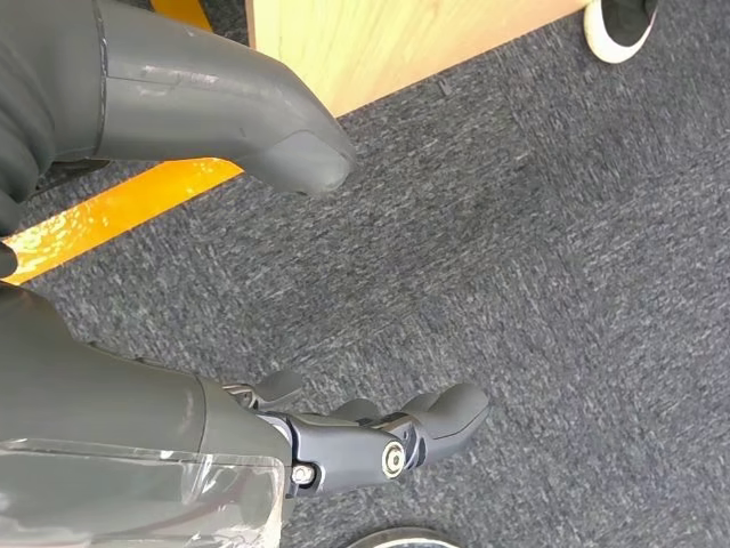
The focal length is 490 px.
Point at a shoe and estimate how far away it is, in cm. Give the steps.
Pixel: (619, 23)
Edge pixels: (585, 31), (649, 31)
Span in the image = 649 - 585 = 64 px
Actual span: about 10.1 cm
Distance from the camera = focal length * actual span / span in the image = 490 * 10.1 / 64 = 77.3 cm
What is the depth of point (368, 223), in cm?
76.1
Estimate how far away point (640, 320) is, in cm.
83.9
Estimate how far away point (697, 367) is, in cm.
86.0
